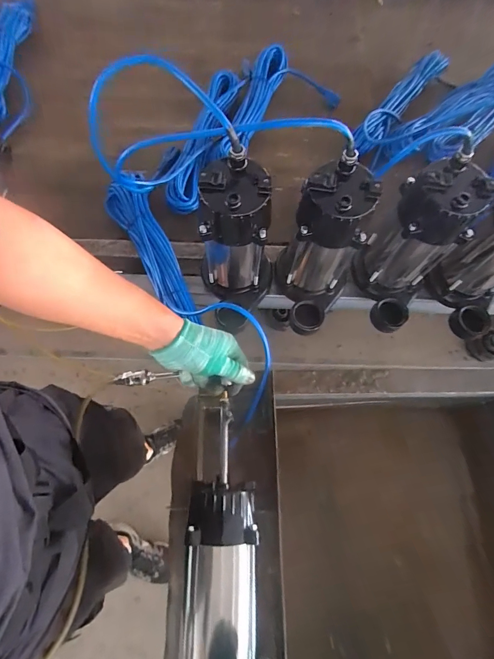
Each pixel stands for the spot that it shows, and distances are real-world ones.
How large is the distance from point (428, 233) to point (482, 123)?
0.488 meters

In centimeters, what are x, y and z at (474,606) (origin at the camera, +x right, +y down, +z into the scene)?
(38.6, 46.9, 58.7)

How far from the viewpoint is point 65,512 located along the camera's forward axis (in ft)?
1.184

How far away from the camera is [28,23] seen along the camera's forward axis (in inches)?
31.04

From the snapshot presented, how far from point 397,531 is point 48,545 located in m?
0.640

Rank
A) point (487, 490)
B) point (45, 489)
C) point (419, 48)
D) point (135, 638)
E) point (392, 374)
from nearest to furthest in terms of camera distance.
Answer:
point (45, 489)
point (392, 374)
point (487, 490)
point (419, 48)
point (135, 638)

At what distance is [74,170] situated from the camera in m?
0.696

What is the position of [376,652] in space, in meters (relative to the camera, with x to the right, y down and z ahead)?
(0.217, 0.539, 0.579)

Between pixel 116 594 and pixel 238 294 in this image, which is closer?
pixel 238 294

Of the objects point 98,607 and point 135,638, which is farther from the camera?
point 135,638

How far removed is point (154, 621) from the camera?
1105 mm

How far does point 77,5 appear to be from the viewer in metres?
0.866

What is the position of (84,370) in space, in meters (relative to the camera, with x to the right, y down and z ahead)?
(-0.591, 0.150, 1.258)

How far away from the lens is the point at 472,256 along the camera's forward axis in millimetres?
532

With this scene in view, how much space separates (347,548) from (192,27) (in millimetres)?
1222

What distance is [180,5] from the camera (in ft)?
2.920

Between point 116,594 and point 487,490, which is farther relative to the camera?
point 116,594

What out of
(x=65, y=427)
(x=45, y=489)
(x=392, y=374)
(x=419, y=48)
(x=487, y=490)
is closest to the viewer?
(x=45, y=489)

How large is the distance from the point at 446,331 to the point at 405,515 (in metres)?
0.821

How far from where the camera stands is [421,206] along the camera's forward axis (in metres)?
0.428

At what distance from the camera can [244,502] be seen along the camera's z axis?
43.1cm

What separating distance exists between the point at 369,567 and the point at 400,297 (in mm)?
515

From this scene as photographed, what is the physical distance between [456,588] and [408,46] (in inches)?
48.74
